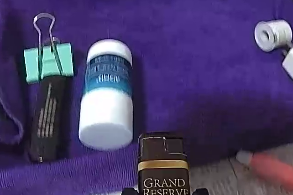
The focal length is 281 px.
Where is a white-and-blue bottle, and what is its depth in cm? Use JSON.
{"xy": [107, 94], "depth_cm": 17.8}
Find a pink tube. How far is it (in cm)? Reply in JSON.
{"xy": [283, 174], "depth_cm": 19.3}
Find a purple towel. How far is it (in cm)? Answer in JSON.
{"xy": [178, 23], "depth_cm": 28.0}
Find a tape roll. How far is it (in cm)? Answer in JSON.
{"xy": [271, 35], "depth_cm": 25.9}
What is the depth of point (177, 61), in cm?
25.0
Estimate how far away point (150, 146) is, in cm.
12.9
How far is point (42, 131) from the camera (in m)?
0.180
